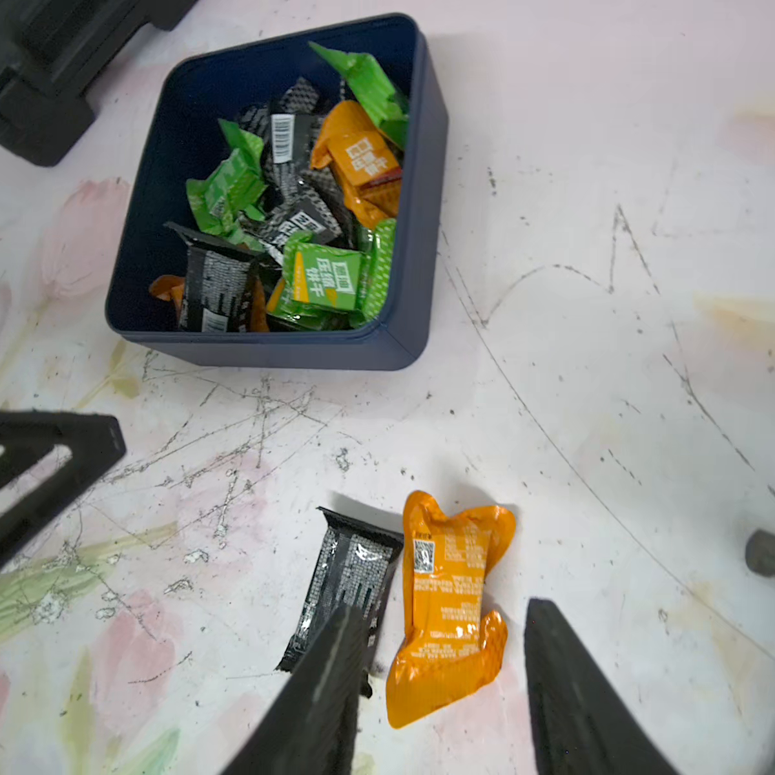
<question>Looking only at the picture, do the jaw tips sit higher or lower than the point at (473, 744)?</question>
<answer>higher</answer>
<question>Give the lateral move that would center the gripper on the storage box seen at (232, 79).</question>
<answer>left: 14.6 cm</answer>
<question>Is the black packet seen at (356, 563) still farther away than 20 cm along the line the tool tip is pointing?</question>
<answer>nope</answer>
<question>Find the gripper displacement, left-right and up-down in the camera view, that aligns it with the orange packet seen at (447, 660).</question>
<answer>right: 0.3 cm, down: 10.9 cm</answer>
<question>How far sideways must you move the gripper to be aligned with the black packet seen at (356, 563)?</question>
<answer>left: 4.4 cm</answer>
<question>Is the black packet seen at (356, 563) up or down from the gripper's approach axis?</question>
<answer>down</answer>
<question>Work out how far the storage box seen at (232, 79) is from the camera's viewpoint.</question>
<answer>30.1 cm</answer>
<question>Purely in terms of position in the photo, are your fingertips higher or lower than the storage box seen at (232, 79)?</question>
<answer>lower</answer>
